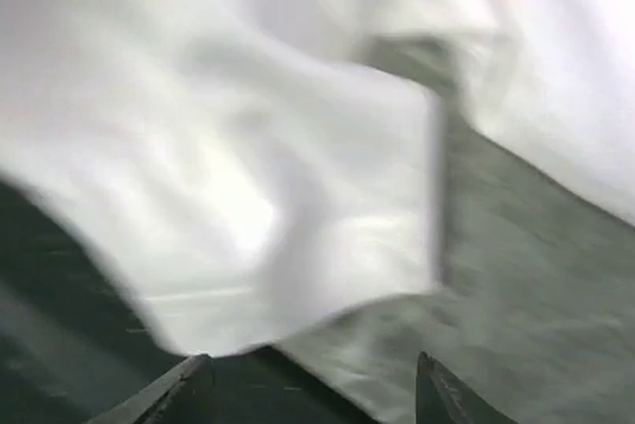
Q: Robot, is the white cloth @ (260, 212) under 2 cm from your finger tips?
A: No
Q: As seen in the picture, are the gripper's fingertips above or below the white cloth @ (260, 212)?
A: Below
